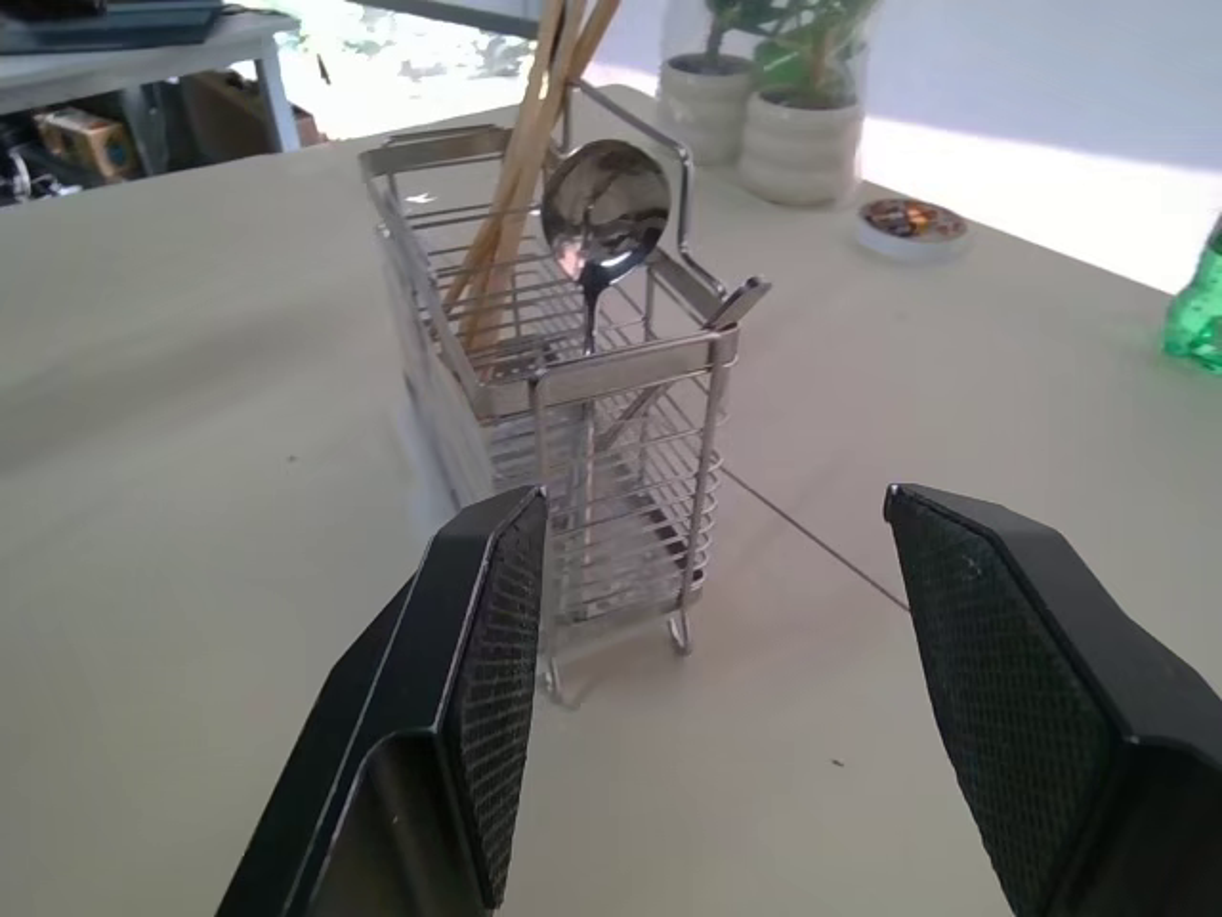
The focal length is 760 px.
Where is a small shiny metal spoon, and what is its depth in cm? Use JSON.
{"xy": [608, 191], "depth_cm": 24.1}
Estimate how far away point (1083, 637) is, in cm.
6.4
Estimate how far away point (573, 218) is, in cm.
24.3
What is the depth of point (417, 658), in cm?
6.5
